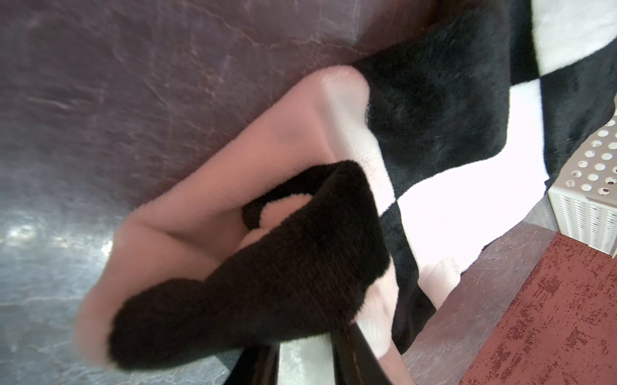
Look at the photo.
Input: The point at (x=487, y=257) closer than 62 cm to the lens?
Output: yes
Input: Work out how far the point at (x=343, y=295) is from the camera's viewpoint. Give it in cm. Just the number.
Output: 6.5
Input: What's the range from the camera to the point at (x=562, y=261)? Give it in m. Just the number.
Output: 0.534
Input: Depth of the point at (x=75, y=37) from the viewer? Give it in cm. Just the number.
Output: 6.2
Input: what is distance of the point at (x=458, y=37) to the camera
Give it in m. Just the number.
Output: 0.090
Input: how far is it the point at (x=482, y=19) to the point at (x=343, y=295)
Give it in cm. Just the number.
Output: 11.5
